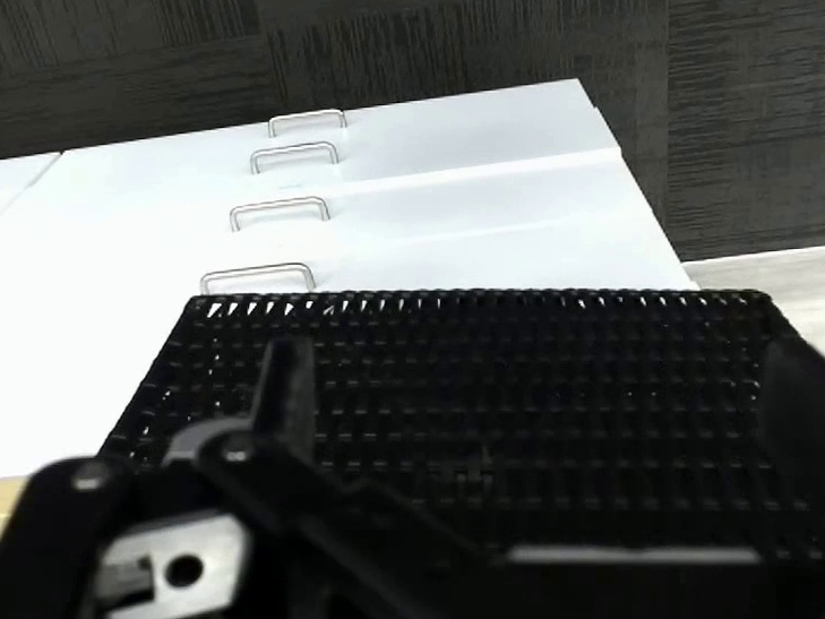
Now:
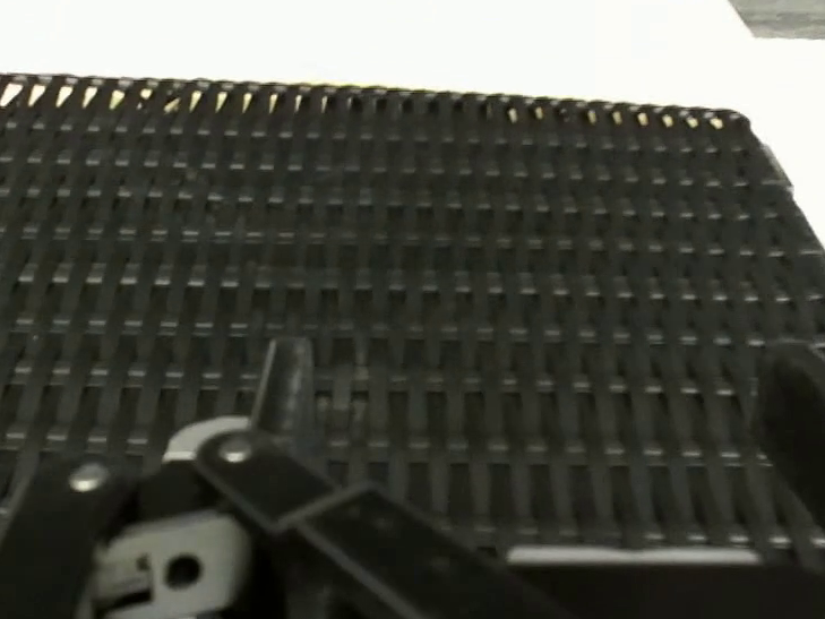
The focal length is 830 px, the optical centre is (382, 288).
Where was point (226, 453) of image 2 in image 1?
on the gripper
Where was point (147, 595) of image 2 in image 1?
on the gripper
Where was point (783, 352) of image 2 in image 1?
on the gripper
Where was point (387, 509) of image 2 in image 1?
on the gripper
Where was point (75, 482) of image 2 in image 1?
on the gripper
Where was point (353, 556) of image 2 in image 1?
on the gripper
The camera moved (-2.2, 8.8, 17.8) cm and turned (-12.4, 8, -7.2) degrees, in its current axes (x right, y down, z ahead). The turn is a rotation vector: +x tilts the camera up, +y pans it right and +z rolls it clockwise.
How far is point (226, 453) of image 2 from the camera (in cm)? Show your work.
Match in image 1: it moves with the camera, so can't triangulate
Depth by eye ~ 11.4 cm
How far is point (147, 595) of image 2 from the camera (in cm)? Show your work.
Match in image 1: it moves with the camera, so can't triangulate
Depth by eye ~ 11.3 cm
